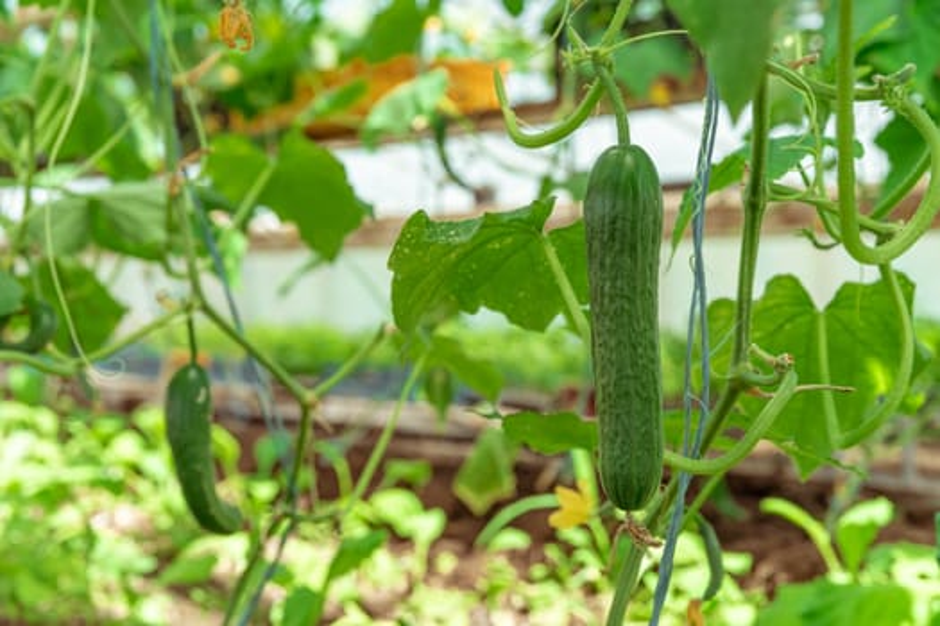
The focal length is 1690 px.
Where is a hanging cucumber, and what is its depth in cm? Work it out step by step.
Position in the image: (623, 321)
Opposite edges: (620, 145), (631, 507)
Size in the image = √((631 - 620)² + (507 - 145)²) = 362 px
Actual size ≈ 15.7 cm
Distance from the camera = focal length × actual size / size in the image = 1690 × 15.7 / 362 = 73.3 cm
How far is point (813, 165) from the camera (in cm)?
87.2
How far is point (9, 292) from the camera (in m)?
1.01
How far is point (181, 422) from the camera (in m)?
1.05
